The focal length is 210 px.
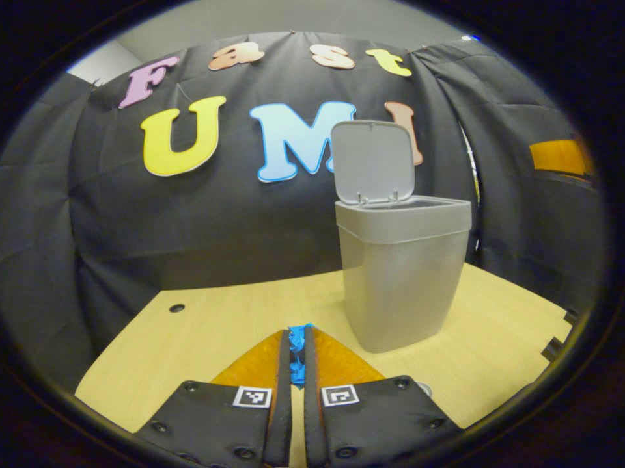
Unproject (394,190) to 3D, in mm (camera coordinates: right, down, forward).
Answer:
(210, -126, 494)

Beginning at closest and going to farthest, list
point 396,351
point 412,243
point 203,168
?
point 412,243
point 396,351
point 203,168

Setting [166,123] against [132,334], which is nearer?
[132,334]

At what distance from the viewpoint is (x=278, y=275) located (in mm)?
781

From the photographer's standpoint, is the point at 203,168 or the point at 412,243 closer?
the point at 412,243

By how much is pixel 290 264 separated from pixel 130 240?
0.68 meters

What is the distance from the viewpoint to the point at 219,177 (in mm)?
643

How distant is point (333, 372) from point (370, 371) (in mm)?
17

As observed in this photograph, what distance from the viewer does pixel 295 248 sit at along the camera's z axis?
765mm

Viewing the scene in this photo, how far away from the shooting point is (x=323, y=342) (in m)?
0.11

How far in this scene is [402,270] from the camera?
0.29 m

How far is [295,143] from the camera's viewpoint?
661 millimetres

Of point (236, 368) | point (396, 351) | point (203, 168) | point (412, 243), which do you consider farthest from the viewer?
point (203, 168)

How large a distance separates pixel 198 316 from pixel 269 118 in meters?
0.77

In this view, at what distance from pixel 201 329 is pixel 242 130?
734 millimetres

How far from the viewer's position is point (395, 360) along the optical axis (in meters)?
0.31

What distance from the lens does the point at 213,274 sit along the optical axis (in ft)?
2.36

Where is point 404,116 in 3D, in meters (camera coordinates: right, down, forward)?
(0.421, -0.588, 0.721)

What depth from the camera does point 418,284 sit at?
30.1 cm

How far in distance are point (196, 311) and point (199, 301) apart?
67 mm

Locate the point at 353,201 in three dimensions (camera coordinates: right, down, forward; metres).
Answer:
(0.099, -0.089, 0.485)

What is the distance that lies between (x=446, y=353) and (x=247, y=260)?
0.70 m

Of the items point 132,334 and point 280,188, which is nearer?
point 132,334
